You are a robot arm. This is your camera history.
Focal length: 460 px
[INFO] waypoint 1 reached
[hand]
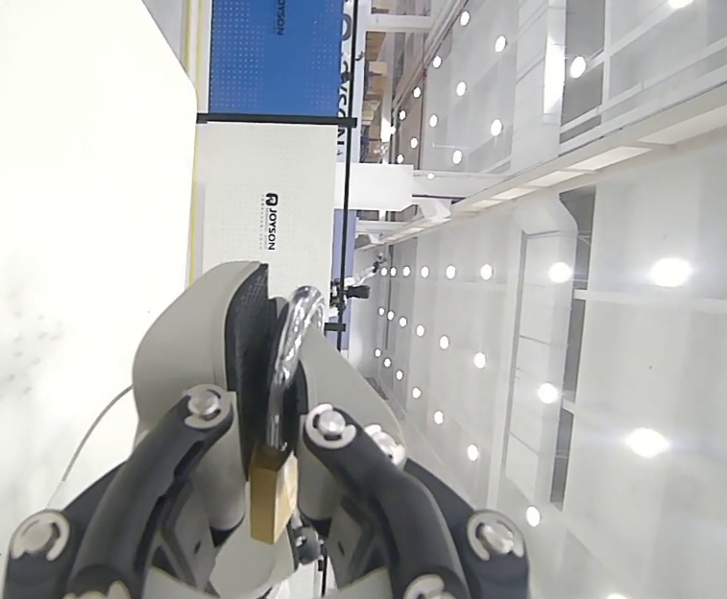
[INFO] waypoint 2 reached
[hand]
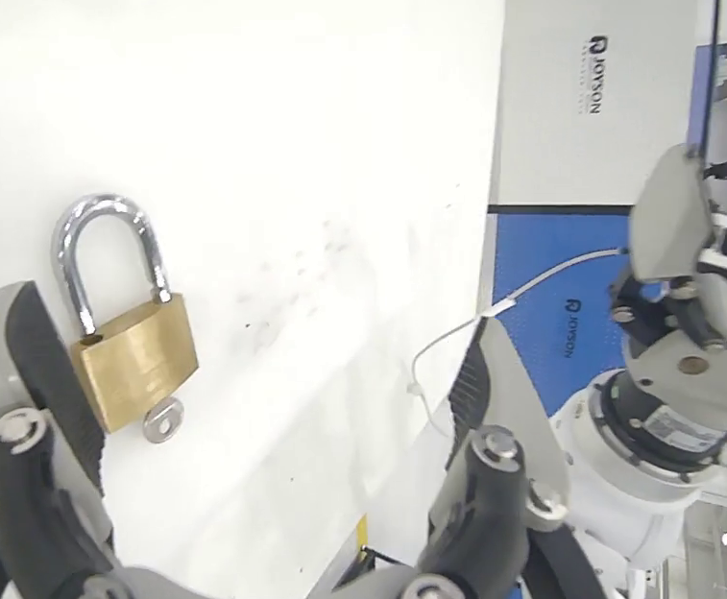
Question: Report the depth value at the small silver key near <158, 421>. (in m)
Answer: 0.17

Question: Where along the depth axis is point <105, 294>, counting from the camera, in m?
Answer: 0.15

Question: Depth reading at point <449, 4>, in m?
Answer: 0.40

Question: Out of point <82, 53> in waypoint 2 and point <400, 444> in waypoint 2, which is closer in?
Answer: point <82, 53> in waypoint 2

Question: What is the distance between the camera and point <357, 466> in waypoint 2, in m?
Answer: 0.40

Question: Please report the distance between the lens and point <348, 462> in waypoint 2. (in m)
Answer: 0.38

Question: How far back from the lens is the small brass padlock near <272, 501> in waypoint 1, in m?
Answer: 0.11

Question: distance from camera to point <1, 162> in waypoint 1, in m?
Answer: 0.24

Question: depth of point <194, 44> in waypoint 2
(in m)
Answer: 0.17

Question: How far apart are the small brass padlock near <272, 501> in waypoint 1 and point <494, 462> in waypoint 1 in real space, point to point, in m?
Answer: 5.83

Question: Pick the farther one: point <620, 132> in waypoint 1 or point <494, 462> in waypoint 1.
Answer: point <494, 462> in waypoint 1

